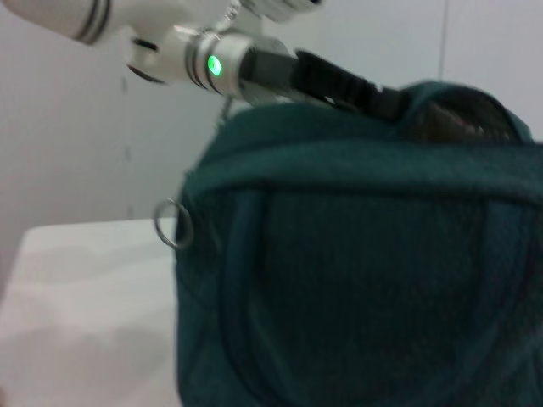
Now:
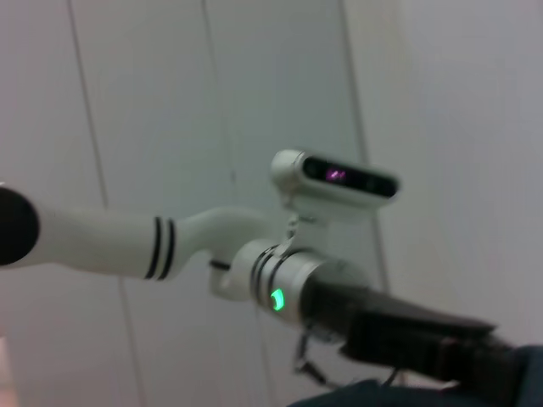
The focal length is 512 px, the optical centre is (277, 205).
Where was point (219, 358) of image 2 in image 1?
[85, 189]
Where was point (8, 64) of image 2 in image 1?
out of view
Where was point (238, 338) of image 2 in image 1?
[107, 173]
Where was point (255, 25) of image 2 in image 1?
out of view
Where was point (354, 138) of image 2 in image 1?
out of view
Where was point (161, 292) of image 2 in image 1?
[27, 115]
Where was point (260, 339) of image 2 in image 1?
[130, 176]
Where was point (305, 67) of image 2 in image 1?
out of view
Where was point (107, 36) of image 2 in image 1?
out of view
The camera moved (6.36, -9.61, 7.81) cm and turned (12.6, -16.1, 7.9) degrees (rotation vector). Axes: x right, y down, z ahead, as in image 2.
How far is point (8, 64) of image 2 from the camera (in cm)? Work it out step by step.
Same point in image 1: out of view, so can't triangulate
Depth ≈ 136.6 cm
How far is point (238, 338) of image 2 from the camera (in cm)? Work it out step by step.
Same point in image 1: (107, 173)
Lens distortion: small
With the camera's turn undone = (107, 173) rotated by (-12.6, 16.1, -7.9) degrees = (261, 299)
Shift in y = 299 - 338 = -39 px
Pixels from centre = 299 - 205 = 94 px
Depth = (focal length × move down - pixels from centre × move ahead) / shift = (512 × (-9.61) - 94 × 7.81) / (-39) = (-4920.32 - 734.14) / (-39) = -5654.46 / (-39) = 145.0 cm
